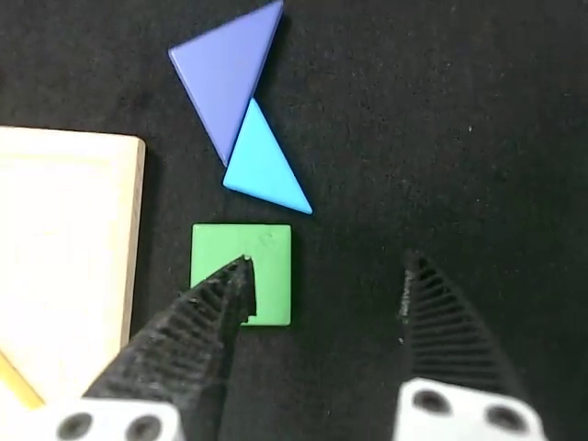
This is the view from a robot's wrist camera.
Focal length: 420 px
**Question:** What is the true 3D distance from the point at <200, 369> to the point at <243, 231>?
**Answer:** 0.071 m

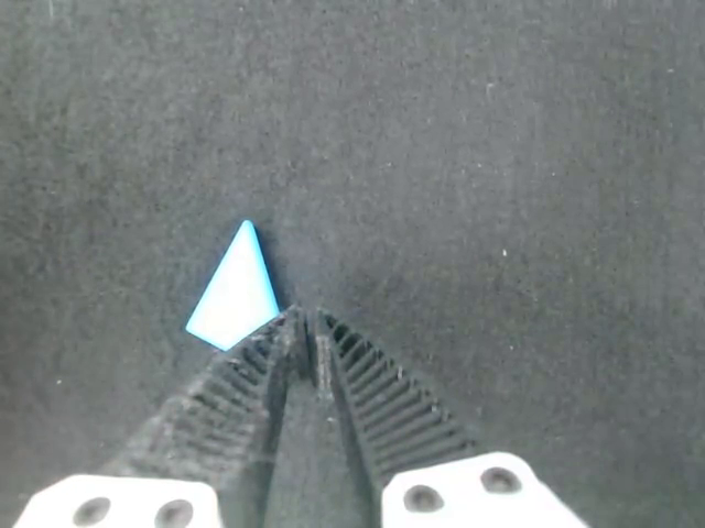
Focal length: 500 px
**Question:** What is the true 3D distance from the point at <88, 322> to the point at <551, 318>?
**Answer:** 0.137 m

